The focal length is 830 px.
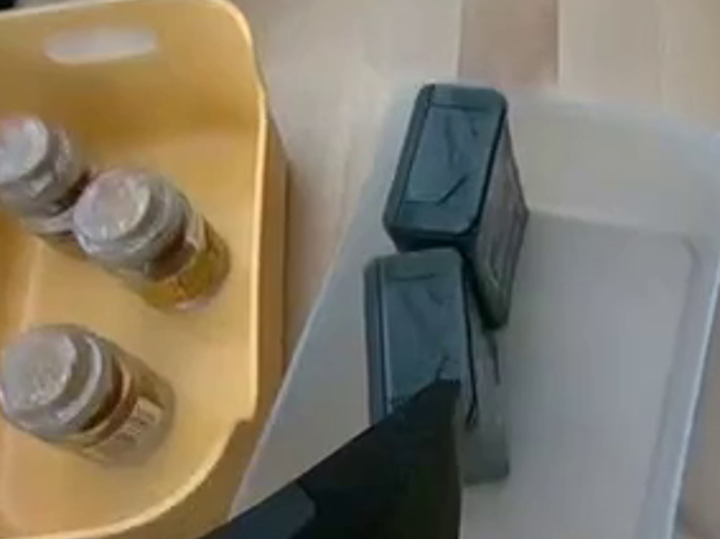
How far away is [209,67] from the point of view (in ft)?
1.19

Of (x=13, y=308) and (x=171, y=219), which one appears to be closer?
(x=171, y=219)

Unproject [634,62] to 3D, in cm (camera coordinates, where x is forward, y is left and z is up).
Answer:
(36.8, -12.7, 9.7)

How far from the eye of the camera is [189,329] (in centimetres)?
36.6

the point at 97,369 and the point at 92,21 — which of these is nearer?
the point at 97,369

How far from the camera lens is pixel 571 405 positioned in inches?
12.07

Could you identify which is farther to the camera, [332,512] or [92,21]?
[92,21]

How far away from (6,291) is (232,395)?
109 mm

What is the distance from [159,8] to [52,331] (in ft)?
0.43

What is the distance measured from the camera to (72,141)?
0.36m

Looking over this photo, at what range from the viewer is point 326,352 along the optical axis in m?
0.29

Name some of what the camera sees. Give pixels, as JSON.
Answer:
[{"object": "clear tray", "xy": [591, 448]}]

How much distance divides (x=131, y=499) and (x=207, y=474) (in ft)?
0.35

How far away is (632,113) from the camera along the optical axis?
35.5 centimetres

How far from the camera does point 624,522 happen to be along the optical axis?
282 mm

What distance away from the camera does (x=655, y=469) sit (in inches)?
11.29

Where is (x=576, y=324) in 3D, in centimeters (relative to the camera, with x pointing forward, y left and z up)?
(32.0, -8.6, -2.2)

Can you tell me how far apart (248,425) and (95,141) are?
0.20 meters
